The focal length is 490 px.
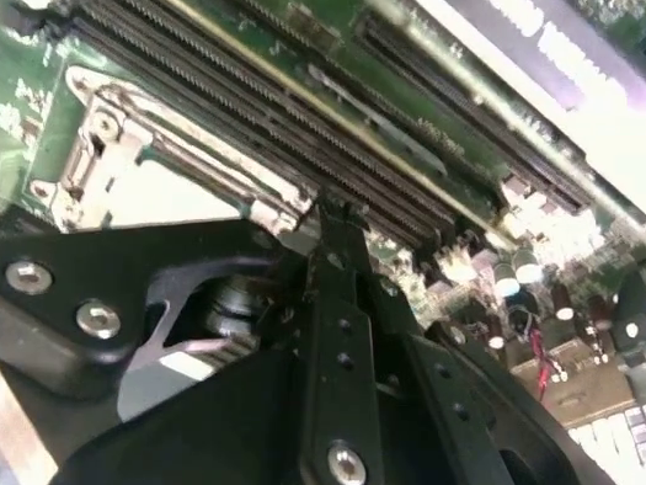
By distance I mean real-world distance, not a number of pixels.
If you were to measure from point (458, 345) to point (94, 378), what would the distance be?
8.0 cm

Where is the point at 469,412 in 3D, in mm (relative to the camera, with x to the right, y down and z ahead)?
(25, 29, 83)

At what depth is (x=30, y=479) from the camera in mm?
62

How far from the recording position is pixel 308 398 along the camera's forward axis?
7.0 cm

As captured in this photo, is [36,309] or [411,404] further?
[411,404]

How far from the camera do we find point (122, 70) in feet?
0.478

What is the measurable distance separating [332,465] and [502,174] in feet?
0.405

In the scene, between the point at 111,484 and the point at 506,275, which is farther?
the point at 506,275

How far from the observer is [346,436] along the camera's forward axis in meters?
0.066

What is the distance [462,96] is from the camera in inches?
5.19

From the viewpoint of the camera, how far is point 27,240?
2.88 inches

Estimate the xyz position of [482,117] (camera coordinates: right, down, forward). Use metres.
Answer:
(0.043, -0.034, 0.135)

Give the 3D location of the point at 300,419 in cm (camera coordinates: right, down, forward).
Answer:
(-0.3, 2.4, 6.7)

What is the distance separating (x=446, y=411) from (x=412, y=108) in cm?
9.5

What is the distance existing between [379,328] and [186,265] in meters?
0.043

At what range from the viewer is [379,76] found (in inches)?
5.53

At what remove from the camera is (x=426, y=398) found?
0.083 meters

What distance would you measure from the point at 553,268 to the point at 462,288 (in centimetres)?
3.3

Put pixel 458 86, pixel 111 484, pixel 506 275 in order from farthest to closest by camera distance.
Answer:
pixel 506 275, pixel 458 86, pixel 111 484

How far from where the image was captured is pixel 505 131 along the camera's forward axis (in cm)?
13.7

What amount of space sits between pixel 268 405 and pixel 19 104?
0.145m

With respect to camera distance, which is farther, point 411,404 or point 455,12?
point 411,404

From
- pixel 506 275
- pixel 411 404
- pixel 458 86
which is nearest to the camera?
pixel 411 404
